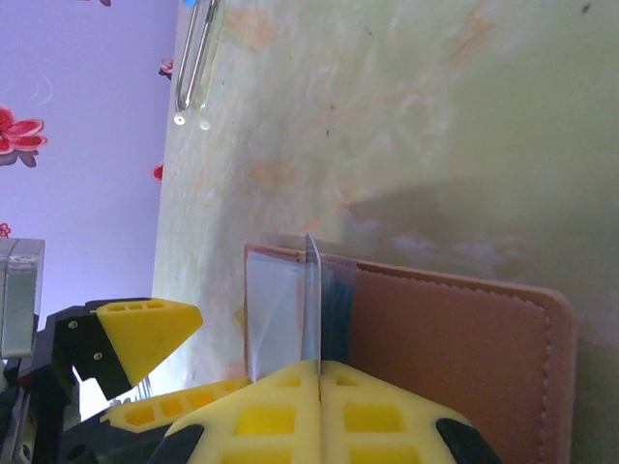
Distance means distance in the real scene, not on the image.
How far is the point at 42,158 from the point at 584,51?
67.4cm

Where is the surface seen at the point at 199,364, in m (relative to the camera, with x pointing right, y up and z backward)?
(-0.091, -0.107, -0.303)

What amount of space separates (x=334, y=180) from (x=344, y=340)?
0.201 ft

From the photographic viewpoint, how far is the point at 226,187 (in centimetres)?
27.1

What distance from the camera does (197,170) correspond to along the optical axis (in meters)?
0.358

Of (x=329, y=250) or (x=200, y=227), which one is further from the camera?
(x=200, y=227)

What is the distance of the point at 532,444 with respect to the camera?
7.1 cm

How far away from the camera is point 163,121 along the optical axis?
0.636m

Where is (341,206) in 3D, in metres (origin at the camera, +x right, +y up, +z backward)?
(0.011, 0.010, -0.141)

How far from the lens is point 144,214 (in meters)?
0.633

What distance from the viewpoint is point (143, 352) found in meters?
0.249

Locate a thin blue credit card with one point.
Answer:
[310, 295]

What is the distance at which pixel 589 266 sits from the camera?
0.224 ft

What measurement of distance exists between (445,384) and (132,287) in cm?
64.4

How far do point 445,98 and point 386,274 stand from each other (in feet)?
0.166

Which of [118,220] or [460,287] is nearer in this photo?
[460,287]

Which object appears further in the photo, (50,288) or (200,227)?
(50,288)

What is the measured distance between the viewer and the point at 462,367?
84 millimetres
